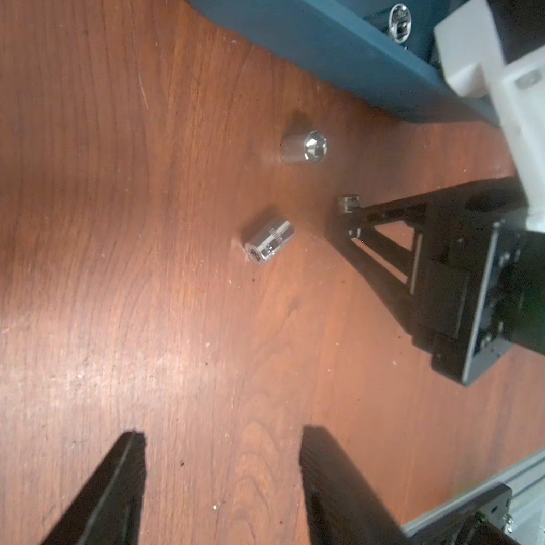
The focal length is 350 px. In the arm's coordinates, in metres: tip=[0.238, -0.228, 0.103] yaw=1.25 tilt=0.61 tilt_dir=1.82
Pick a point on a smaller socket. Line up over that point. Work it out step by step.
Smaller socket: at (301, 148)
Going straight down, the gripper lands at: (134, 321)
Gap right in the image ≈ 0.090 m
Gap up in the image ≈ 0.079 m
Image right, in the arm's axes = (cos(yaw), sin(yaw)) = (cos(1.25), sin(1.25)) = (0.315, 0.949)
Image up, in the arm's axes = (-sin(yaw), cos(yaw)) = (-0.949, 0.315)
Move = gap right × image right + gap up × image up = 0.090 × (0.315, 0.949) + 0.079 × (-0.949, 0.315) = (-0.047, 0.110) m
Target = tip + move = (0.238, -0.228) + (-0.047, 0.110) = (0.191, -0.118) m
Length of the move = √((-0.047)² + 0.110²) = 0.120 m
Lined up before moving (within 0.02 m)? 0.120 ≥ 0.02, so no
